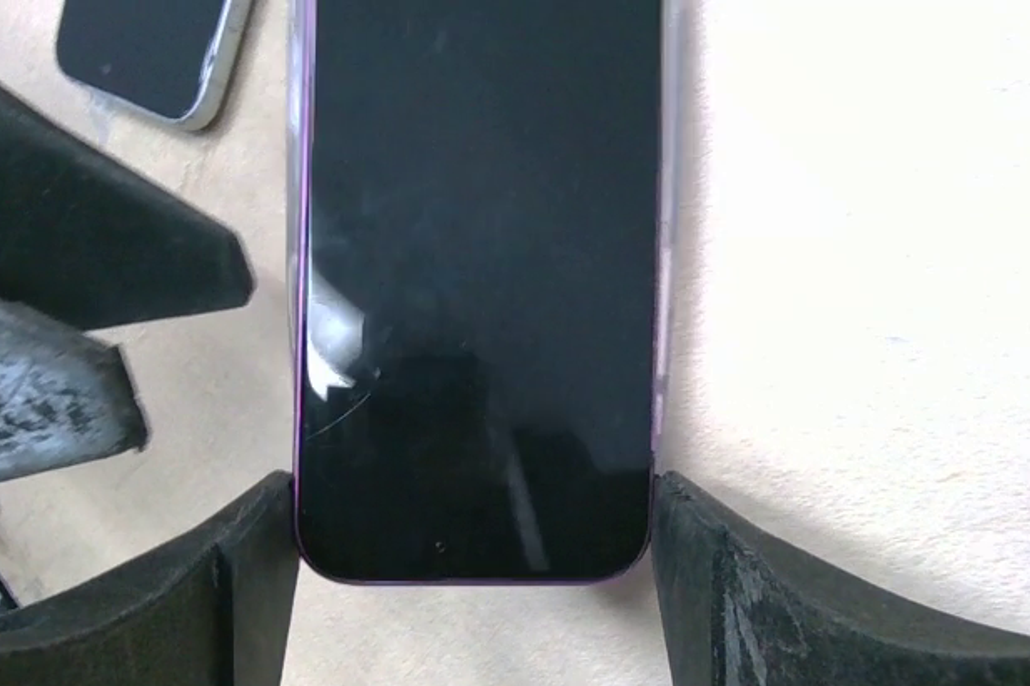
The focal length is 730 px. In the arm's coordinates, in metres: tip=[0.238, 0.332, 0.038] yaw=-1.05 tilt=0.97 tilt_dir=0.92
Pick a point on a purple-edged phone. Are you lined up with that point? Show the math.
Purple-edged phone: pixel (479, 116)
Going straight down, the gripper lands at: (478, 486)
Gap right in the picture ≈ 0.005 m
Gap up in the picture ≈ 0.072 m
Picture right, in the arm's axes = (cos(yaw), sin(yaw)) = (cos(-1.05), sin(-1.05)) = (0.498, -0.867)
Picture up, in the arm's axes = (-sin(yaw), cos(yaw)) = (0.867, 0.498)
Move = gap right × picture right + gap up × picture up = 0.005 × (0.498, -0.867) + 0.072 × (0.867, 0.498) = (0.065, 0.032) m
Goal = tip + move = (0.238, 0.332) + (0.065, 0.032) = (0.303, 0.364) m
Length of the move = √(0.065² + 0.032²) = 0.072 m
Lined up (within 0.02 m)? 0.072 ≥ 0.02, so no
